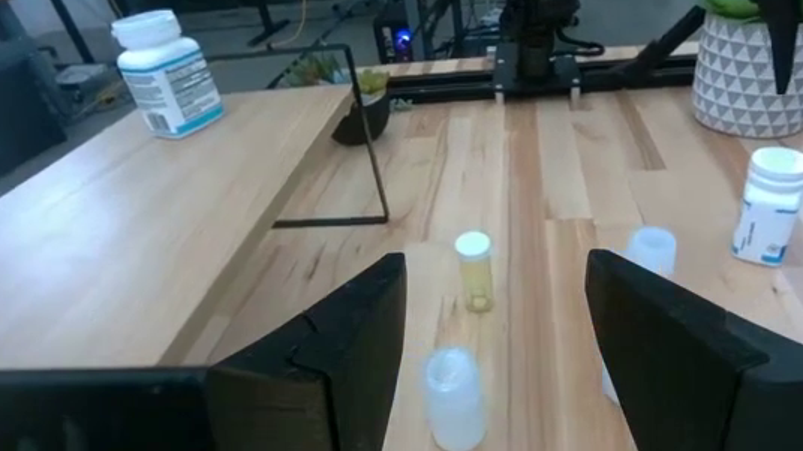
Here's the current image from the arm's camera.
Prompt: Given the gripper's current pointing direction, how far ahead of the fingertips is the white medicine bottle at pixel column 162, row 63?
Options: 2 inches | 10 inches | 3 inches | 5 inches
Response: 10 inches

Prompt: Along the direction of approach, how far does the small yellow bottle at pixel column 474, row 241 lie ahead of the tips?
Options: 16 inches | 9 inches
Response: 9 inches

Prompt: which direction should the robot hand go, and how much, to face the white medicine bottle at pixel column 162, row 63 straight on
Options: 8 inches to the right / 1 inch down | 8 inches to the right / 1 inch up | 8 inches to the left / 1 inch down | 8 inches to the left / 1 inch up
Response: 8 inches to the left / 1 inch up

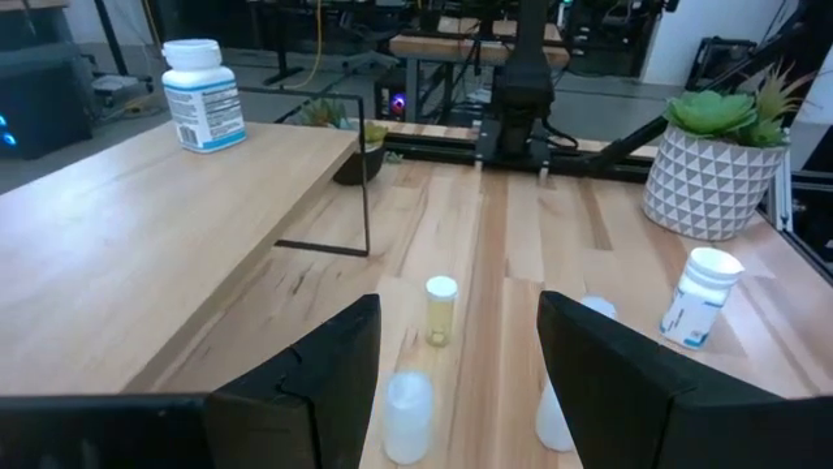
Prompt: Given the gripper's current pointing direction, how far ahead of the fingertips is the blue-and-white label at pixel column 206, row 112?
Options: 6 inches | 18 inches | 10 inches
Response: 10 inches

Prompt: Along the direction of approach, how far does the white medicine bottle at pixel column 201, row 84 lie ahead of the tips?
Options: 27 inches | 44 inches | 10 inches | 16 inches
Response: 10 inches

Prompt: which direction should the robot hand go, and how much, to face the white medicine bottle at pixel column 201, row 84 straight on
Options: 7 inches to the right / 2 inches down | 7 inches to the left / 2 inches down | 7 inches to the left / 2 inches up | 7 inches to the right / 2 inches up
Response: 7 inches to the left / 2 inches up

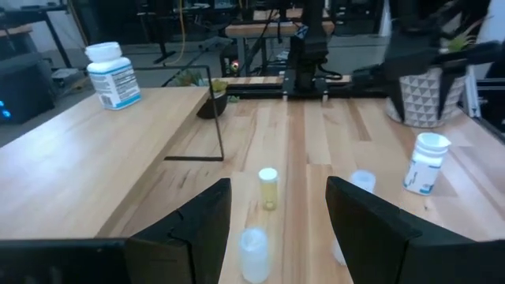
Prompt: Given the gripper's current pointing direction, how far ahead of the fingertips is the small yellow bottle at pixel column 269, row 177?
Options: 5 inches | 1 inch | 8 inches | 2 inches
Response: 8 inches

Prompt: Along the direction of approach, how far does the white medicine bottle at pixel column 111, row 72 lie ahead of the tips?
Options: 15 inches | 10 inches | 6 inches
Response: 10 inches

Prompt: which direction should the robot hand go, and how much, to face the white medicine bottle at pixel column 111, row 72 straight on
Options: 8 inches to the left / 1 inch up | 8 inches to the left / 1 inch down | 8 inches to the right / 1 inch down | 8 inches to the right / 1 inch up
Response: 8 inches to the left / 1 inch up

